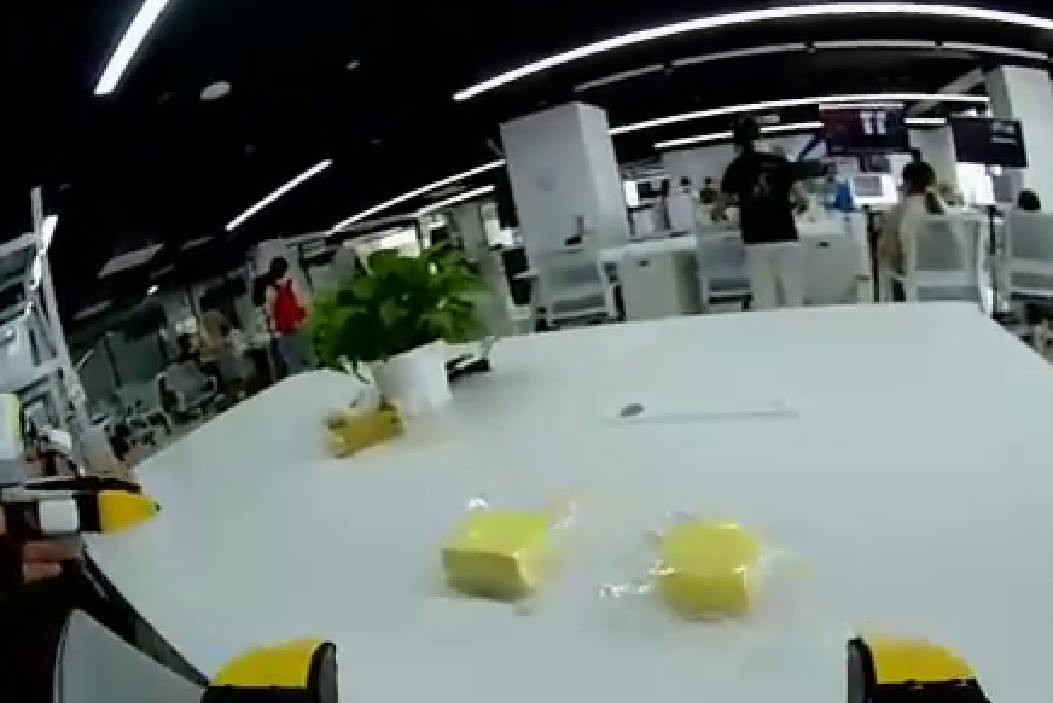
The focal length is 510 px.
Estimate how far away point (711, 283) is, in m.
3.333
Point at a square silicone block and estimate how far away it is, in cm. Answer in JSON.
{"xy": [708, 576], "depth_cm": 34.6}
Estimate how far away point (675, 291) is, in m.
3.344
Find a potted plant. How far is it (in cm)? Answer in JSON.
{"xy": [385, 324], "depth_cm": 82.3}
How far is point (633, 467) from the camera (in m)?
0.594
